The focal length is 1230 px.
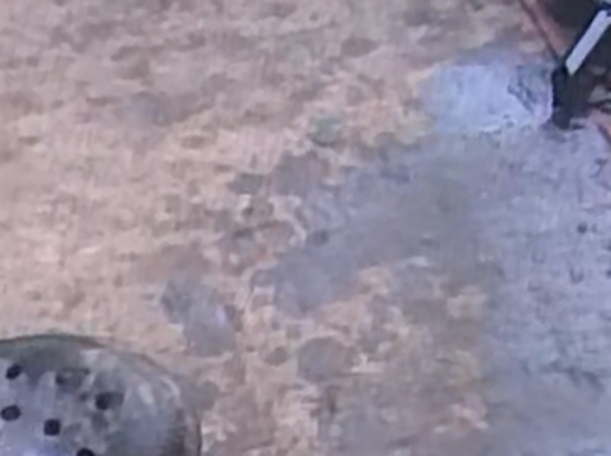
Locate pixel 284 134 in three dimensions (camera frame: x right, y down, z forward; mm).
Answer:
(-11, -50, 663)

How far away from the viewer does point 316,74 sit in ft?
2.276

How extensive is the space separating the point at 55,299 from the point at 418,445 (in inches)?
7.37

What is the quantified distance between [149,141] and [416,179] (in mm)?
141

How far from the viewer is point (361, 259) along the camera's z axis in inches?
24.35

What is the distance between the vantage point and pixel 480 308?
0.595 metres

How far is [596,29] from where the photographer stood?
665 mm

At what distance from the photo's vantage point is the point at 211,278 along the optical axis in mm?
608

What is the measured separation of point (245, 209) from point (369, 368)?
0.368 ft

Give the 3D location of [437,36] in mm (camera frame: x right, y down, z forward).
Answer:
(75, -110, 704)

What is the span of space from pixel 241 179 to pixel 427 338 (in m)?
0.133

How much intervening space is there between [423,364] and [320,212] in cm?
10.4

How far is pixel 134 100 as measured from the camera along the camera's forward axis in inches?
26.91

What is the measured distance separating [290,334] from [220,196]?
0.303ft

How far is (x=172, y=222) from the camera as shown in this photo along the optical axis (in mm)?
633

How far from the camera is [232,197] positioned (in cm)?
64.0

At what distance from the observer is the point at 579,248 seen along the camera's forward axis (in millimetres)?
619

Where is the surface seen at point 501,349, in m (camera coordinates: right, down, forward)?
(0.093, 0.058, 0.581)
